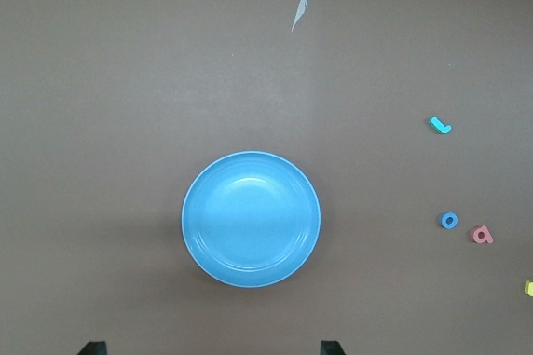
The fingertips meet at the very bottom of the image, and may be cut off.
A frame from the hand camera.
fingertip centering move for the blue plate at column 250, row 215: Right: 2.8 cm and up: 2.6 cm.
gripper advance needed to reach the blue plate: 37.1 cm.
